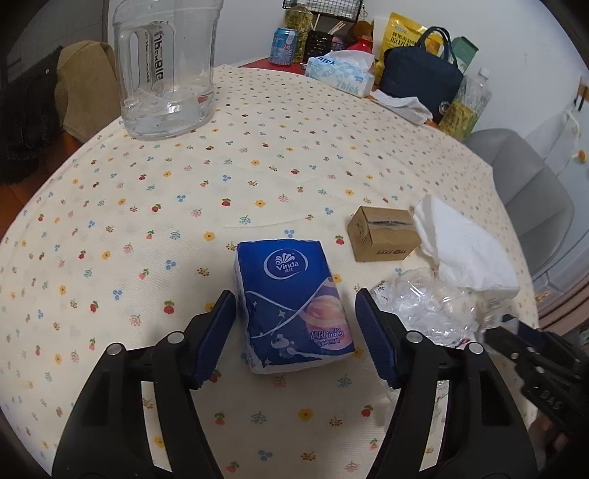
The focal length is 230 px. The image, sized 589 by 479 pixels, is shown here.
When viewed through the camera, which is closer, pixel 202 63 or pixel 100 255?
pixel 100 255

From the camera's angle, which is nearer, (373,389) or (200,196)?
(373,389)

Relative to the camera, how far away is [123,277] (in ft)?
0.374

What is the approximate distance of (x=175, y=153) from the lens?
0.623ft

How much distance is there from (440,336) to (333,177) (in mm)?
168

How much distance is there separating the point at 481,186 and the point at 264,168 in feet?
1.332

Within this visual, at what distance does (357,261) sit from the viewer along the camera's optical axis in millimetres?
158

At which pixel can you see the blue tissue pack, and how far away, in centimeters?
(291, 306), 10.8 centimeters

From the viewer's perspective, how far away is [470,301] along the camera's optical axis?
158mm

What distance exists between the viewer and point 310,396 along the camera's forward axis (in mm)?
100

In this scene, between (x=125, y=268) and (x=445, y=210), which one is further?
(x=445, y=210)

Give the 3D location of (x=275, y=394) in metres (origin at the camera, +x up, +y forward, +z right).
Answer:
(-0.083, 0.098, -0.010)

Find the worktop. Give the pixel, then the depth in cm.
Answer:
[280, 121], 26.0 cm

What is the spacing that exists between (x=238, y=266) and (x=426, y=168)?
0.294 meters

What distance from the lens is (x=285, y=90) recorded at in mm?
342

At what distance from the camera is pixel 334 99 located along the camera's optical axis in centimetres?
35.6

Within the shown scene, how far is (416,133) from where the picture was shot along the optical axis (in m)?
0.359

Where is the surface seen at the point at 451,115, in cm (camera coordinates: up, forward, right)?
(30.7, 41.2, 40.1)

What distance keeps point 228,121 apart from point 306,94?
179 mm
